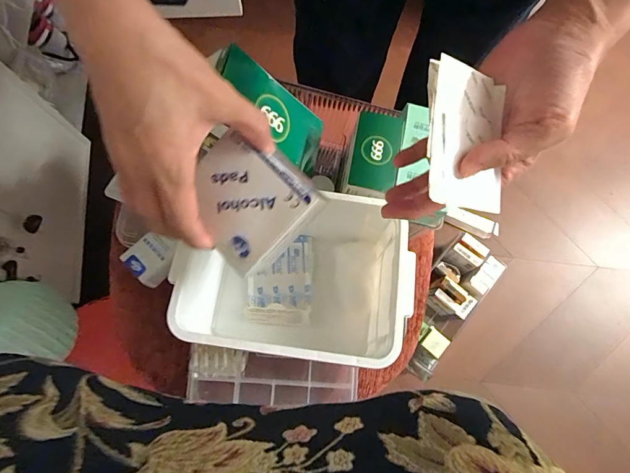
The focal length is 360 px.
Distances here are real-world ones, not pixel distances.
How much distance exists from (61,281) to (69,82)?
50.8 centimetres

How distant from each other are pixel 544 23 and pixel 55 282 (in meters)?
0.872

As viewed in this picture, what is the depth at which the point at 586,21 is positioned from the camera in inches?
8.63

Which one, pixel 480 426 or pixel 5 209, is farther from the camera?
pixel 5 209

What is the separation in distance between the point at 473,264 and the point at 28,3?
1.141m

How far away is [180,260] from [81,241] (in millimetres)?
628

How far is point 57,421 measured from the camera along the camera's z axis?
0.242 metres

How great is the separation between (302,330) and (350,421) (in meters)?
0.181

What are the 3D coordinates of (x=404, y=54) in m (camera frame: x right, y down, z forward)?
(0.206, -0.420, 0.830)

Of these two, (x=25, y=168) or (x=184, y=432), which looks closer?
(x=184, y=432)

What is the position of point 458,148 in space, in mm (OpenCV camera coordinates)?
(94, -57, 236)

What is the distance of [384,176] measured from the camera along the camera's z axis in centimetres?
39.4

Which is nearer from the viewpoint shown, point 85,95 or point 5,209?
point 5,209

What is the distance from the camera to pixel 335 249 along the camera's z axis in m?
0.471

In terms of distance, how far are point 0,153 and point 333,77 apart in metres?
0.613

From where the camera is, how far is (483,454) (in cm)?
21.2

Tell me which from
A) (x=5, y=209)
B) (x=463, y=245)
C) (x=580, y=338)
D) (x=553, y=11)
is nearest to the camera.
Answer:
(x=553, y=11)

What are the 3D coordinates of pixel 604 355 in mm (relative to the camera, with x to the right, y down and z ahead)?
(786, 324, 980)

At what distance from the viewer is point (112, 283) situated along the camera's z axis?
0.504 m

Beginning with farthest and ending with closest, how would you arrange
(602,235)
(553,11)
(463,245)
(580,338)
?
(602,235), (580,338), (463,245), (553,11)

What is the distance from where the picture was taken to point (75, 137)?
85.5cm

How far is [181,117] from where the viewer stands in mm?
210

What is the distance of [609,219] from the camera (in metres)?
1.195
